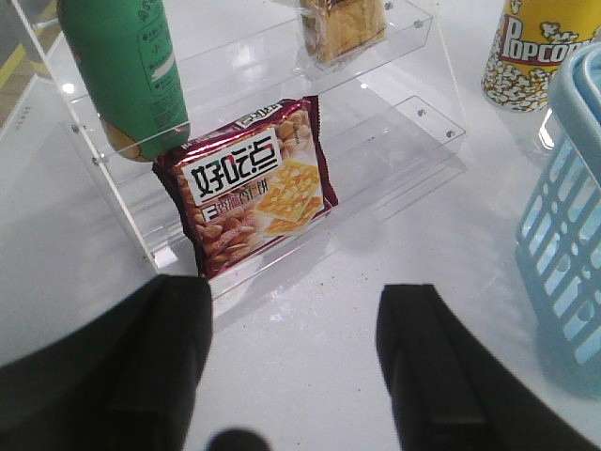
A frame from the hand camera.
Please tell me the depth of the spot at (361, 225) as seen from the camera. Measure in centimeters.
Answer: 45.0 cm
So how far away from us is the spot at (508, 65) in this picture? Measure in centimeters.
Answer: 52.4 cm
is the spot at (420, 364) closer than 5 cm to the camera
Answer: no
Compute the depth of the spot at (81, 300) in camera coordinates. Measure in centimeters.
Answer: 39.9 cm
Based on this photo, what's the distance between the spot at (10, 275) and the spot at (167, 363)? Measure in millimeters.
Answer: 405 mm
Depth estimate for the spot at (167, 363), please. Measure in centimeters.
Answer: 8.3 cm
